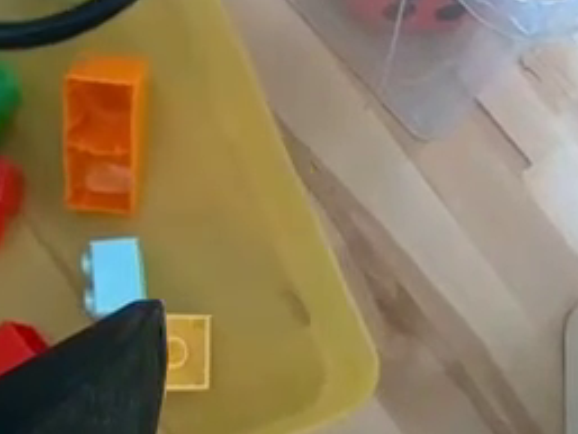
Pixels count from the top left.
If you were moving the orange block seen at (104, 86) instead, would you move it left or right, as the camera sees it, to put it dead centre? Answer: Right.
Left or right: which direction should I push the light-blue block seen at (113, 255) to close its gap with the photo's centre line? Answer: Right.
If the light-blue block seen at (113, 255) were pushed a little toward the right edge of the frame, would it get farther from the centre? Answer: No.
